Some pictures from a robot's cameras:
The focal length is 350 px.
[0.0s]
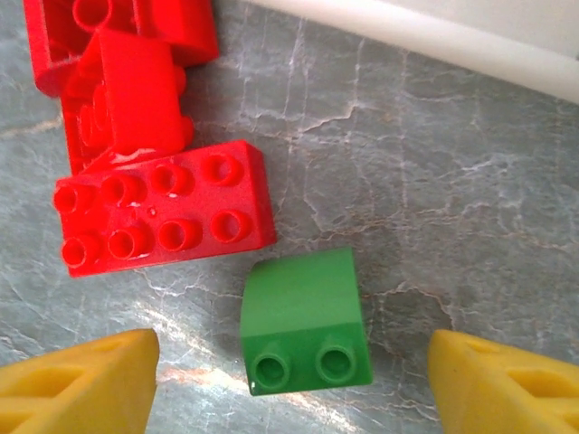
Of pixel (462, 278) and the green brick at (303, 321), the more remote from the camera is pixel (462, 278).
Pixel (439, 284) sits 4.3 inches from the camera.
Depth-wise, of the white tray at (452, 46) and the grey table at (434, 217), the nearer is the white tray.
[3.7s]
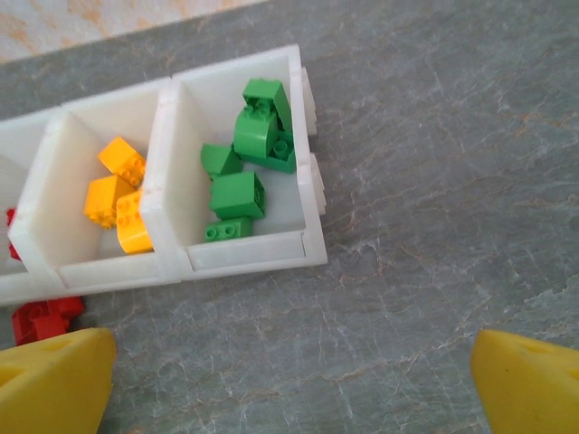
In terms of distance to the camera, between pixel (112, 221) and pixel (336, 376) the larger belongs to pixel (112, 221).
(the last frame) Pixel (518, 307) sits 9.5 inches from the camera.
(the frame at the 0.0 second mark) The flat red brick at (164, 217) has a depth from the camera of 4.1 inches.
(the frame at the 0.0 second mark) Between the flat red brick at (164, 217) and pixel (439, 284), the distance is 3.4 inches.
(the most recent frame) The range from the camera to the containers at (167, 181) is 10.6 inches.
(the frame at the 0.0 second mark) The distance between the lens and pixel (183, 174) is 3.9 inches.
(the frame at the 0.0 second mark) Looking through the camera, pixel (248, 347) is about 3.5 inches away.
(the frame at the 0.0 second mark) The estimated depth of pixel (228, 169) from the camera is 4.0 inches.
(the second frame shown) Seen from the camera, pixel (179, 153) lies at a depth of 11.6 inches.
